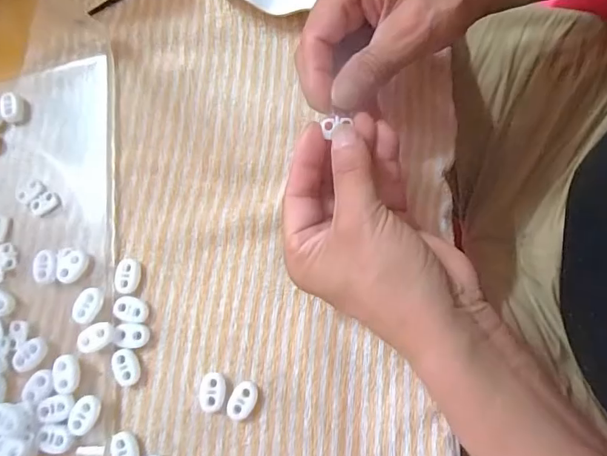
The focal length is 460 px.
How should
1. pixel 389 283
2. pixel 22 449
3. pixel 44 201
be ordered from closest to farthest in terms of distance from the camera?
1. pixel 389 283
2. pixel 22 449
3. pixel 44 201

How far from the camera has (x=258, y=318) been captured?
30.3 cm

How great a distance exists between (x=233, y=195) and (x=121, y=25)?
0.522 ft

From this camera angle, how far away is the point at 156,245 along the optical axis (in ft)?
1.04

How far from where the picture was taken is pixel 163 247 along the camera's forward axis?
316 millimetres

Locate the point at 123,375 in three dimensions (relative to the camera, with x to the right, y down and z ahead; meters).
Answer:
(-0.110, 0.090, 0.299)

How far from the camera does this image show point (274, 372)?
0.974 feet

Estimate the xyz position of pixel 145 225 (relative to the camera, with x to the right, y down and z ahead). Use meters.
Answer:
(-0.107, -0.002, 0.320)

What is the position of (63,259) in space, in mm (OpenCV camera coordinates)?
(-154, 19, 310)

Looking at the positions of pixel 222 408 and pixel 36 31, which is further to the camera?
pixel 36 31

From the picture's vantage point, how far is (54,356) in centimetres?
30.4

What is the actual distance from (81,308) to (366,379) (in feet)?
0.60

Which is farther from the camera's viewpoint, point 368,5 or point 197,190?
point 197,190

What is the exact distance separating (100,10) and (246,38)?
0.372 ft

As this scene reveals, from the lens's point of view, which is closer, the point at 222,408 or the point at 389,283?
the point at 389,283

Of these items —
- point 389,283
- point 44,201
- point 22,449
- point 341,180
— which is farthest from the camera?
point 44,201

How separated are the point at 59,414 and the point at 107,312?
0.204 ft

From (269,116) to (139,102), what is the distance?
0.10 metres

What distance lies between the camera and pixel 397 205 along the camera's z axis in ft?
0.88

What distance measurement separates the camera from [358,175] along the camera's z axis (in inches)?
9.25

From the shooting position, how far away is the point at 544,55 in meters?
0.37

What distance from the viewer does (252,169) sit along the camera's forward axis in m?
0.32

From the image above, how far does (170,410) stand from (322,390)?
0.10 m
